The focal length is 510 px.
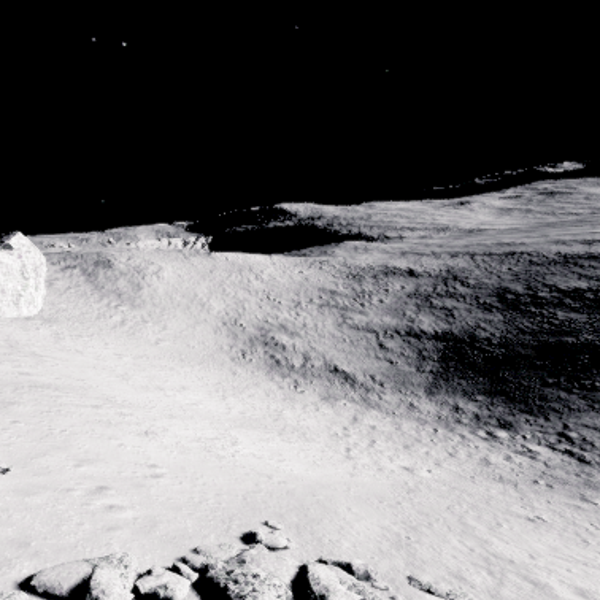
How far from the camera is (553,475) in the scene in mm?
29127

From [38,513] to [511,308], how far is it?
61256 millimetres

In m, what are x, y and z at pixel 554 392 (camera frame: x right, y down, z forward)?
(20.45, 7.25, 42.53)

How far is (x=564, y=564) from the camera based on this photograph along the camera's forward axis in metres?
16.3

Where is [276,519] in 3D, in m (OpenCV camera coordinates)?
(-0.67, 6.10, 15.25)

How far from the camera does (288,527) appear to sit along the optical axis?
14888 mm

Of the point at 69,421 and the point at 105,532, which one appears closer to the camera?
the point at 105,532

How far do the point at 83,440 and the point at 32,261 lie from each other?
37149mm

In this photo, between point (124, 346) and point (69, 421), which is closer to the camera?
point (69, 421)

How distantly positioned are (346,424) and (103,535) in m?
27.8

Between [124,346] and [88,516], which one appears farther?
[124,346]

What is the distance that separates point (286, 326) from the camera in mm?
62143

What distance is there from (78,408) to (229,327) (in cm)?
3926

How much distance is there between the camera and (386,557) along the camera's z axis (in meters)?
14.2

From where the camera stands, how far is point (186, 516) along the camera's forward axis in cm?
1356

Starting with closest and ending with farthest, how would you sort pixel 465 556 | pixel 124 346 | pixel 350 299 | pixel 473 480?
pixel 465 556, pixel 473 480, pixel 124 346, pixel 350 299

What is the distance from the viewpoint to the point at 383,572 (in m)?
13.1

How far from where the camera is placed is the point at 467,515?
20995 millimetres

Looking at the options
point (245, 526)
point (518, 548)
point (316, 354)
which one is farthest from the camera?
point (316, 354)

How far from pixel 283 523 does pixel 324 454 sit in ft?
40.3

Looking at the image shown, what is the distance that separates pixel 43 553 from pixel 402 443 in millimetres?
27297

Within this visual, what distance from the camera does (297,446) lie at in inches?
1083

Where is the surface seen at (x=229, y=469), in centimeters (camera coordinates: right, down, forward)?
(-255, 593, 1904)
